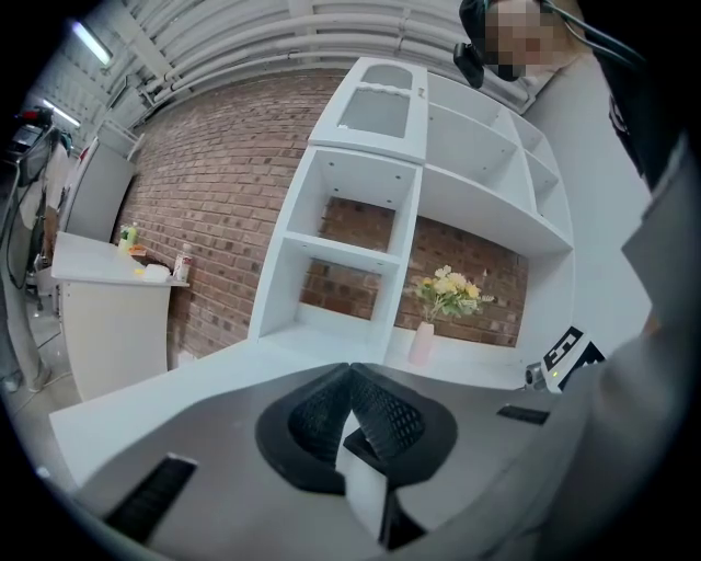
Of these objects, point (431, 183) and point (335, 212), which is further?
point (335, 212)

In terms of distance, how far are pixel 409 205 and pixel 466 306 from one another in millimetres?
309

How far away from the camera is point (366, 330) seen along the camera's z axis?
0.530 meters

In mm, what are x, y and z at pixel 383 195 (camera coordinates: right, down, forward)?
(105, -260, 480)

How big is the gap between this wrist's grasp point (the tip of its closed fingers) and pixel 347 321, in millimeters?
436

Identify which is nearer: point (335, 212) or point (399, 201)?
point (399, 201)

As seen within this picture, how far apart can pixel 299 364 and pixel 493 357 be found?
0.733 m

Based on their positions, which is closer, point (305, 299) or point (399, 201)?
point (399, 201)

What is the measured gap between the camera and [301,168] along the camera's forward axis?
342 millimetres

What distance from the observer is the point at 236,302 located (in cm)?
62.7

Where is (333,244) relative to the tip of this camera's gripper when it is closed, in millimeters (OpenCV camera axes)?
(-42, -121, 215)

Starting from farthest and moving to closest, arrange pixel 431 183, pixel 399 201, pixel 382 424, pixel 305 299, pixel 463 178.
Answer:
pixel 305 299, pixel 399 201, pixel 431 183, pixel 463 178, pixel 382 424

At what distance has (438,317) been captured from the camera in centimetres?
61.5

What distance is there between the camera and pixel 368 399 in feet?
0.257

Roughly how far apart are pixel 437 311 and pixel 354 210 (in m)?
0.482

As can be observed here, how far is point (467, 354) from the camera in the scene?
1.694 ft

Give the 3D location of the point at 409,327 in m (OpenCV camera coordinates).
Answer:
(0.230, 0.191, 0.613)

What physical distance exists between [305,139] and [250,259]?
25.55 inches

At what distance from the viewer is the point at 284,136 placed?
67.5 centimetres

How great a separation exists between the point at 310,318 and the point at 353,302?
171 mm

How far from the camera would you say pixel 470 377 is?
0.373m

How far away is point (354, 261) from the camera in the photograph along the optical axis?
425mm

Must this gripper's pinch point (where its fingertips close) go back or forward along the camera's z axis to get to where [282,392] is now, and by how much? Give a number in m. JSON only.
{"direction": "back", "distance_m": 0.051}

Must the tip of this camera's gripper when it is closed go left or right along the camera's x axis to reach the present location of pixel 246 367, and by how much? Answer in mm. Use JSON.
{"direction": "left", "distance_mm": 175}

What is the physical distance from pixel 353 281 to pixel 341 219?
0.250 m

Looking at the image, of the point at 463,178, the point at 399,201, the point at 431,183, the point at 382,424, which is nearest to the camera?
the point at 382,424

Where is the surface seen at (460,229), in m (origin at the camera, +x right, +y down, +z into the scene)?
(0.486, -0.216, 0.635)
